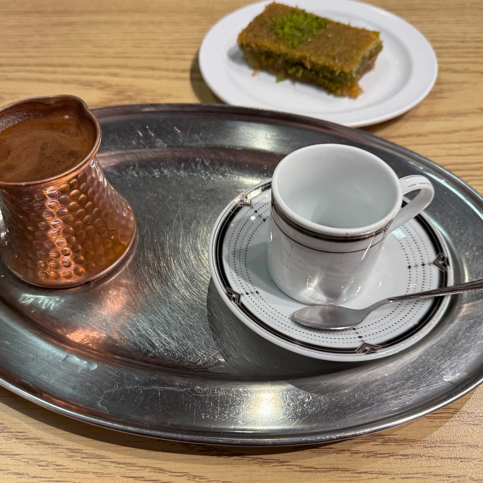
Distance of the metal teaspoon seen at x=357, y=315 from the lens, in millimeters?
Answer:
314 millimeters
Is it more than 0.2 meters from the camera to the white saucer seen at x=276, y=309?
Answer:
yes
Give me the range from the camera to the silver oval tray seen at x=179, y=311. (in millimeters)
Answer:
341 millimeters
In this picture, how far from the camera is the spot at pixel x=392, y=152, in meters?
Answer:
0.400 meters
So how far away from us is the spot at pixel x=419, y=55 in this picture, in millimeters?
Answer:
491 millimeters
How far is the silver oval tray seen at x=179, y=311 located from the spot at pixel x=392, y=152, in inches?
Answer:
6.4 inches
